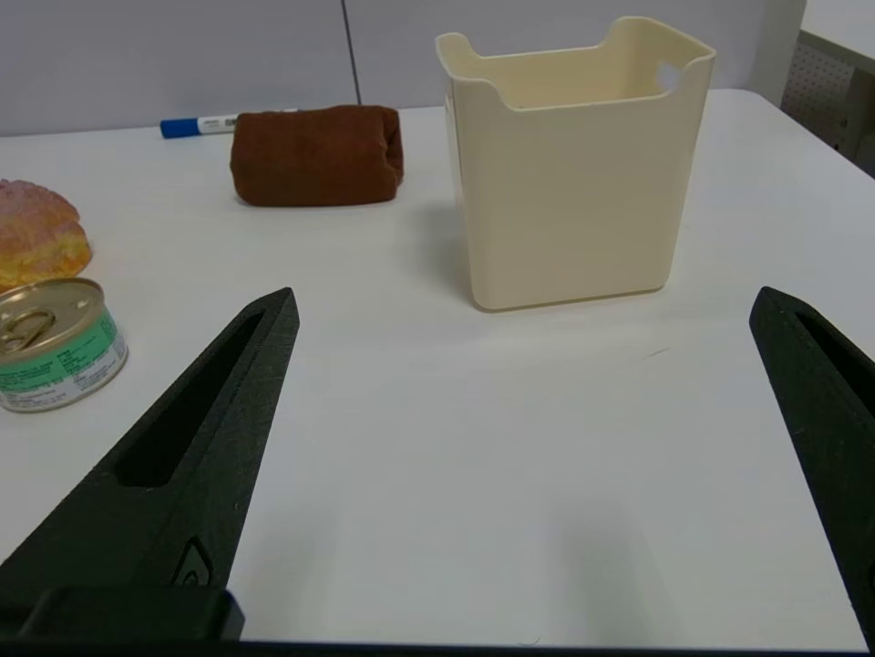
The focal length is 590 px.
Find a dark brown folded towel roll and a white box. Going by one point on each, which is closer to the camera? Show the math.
Dark brown folded towel roll: pixel (318, 155), depth ≈ 41.8 cm
White box: pixel (573, 165), depth ≈ 27.0 cm
Compare the depths: 27.0 < 41.8
Closer to the camera: white box
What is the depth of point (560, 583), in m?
0.200
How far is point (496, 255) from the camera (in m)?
0.299
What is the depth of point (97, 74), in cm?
59.3
